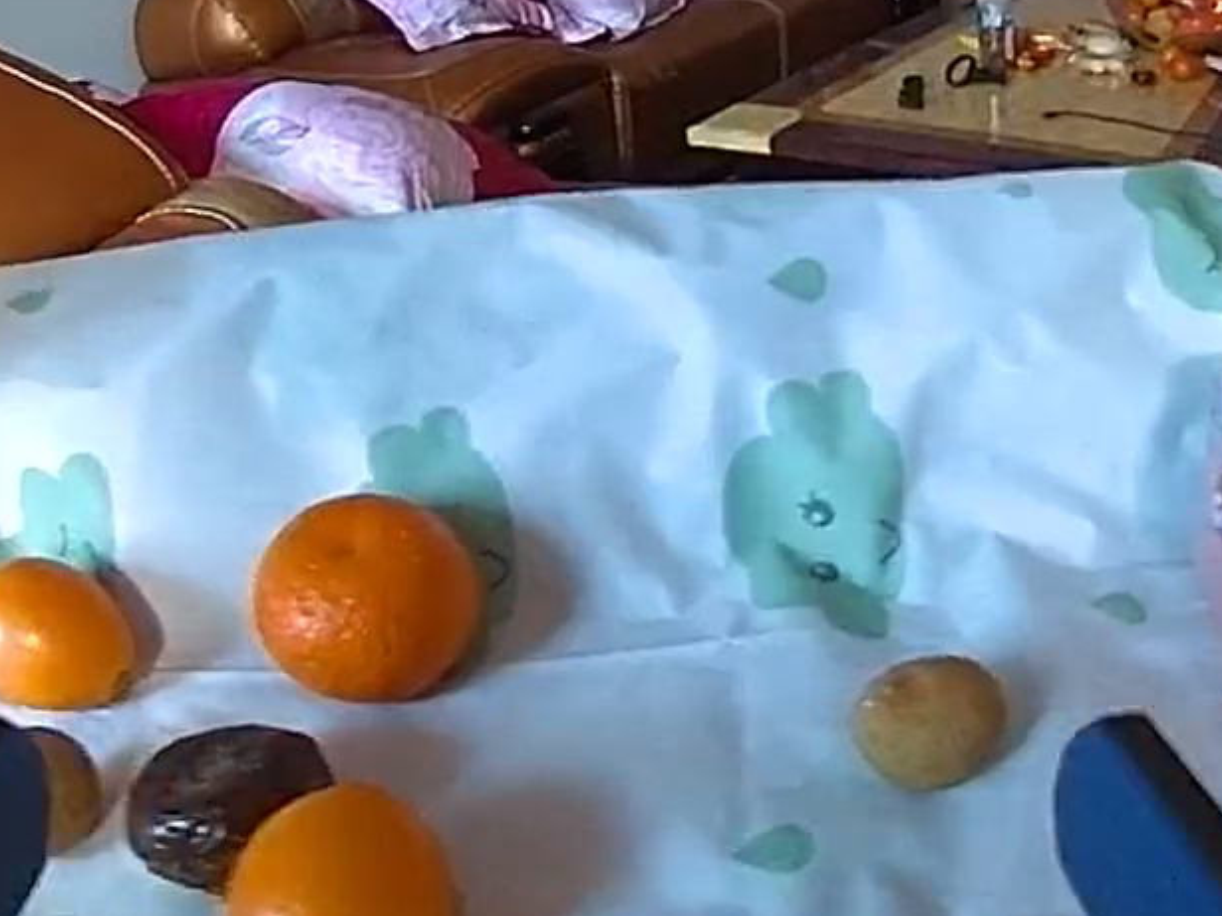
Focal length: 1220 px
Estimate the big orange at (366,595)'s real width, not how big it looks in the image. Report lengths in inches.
1.9 in
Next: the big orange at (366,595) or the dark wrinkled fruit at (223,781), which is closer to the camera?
the dark wrinkled fruit
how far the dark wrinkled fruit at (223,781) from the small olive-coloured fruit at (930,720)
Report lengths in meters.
0.127 m
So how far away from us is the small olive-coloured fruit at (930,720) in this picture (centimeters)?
20.4 cm
